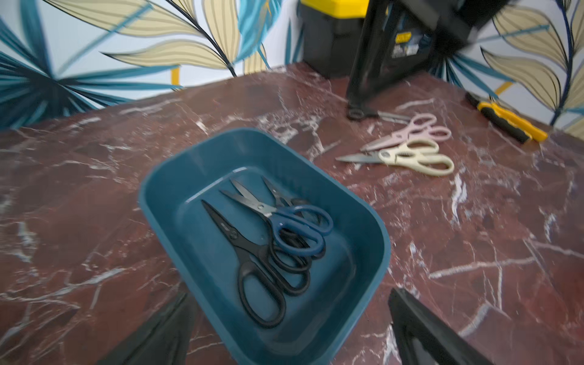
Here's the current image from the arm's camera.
> What depth does the camera see the box located at (171,202) at?
(A) 25.6 centimetres (B) 12.7 centimetres
(A) 25.6 centimetres
> The box located at (171,202) is how far from point (533,318)?
(A) 41.8 centimetres (B) 61.3 centimetres (C) 89.9 centimetres (D) 28.4 centimetres
(A) 41.8 centimetres
> Would you say point (117,160) or point (111,19) is farther from the camera?
(A) point (117,160) (B) point (111,19)
(B) point (111,19)
> How far would I have to move to get from point (94,306) to point (306,78) in a straight line?
(A) 29.6 centimetres (B) 56.3 centimetres
(B) 56.3 centimetres
> Farther one, point (306,78) or point (533,318)?
(A) point (533,318) (B) point (306,78)
(B) point (306,78)
> In this photo, does point (352,73) lie less than 40 centimetres from the point the shot was taken from?
(A) No (B) Yes
(B) Yes
> Seen from the camera, which is farther off, point (146,14) or point (94,306)?
(A) point (94,306) (B) point (146,14)
(B) point (146,14)
> Please estimate how far point (111,19) lies from point (117,160).
(A) 12.6 centimetres (B) 26.3 centimetres (C) 18.2 centimetres (D) 37.9 centimetres
(B) 26.3 centimetres
